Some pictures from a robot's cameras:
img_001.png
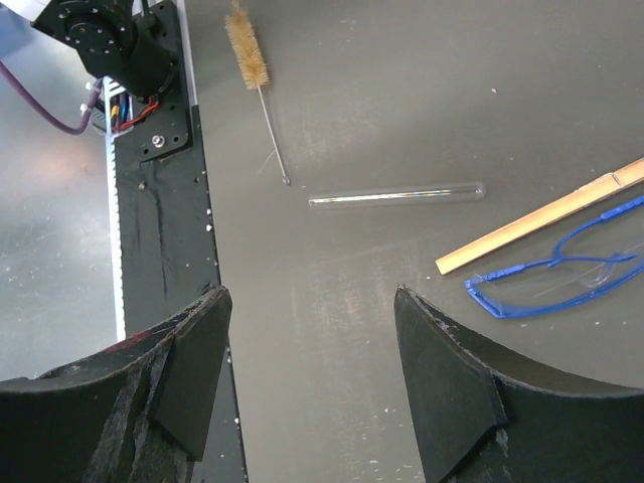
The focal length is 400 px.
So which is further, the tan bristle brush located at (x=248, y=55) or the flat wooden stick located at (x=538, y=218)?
My answer is the tan bristle brush.

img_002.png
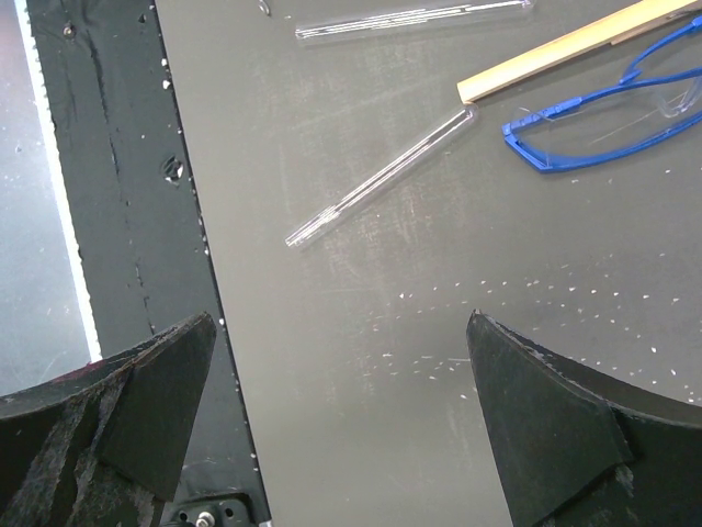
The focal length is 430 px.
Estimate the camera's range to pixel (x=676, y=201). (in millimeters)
I'd estimate 239 mm.

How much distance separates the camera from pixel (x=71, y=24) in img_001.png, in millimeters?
Maybe 329 mm.

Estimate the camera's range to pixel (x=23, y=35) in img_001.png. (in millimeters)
Approximately 559 mm.

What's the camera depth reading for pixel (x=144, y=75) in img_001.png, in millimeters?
Close to 412 mm.

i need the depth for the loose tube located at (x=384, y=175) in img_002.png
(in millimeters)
It's roughly 284 mm from the lens.

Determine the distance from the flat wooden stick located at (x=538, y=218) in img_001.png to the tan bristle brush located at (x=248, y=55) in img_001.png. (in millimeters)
Close to 315 mm.

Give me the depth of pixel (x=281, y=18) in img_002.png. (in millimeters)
The camera is 299 mm from pixel (x=281, y=18) in img_002.png.

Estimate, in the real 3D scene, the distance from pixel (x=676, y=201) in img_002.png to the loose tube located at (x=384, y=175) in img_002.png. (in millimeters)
Estimated: 169 mm.

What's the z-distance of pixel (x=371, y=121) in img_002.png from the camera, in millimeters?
It's roughly 285 mm from the lens.

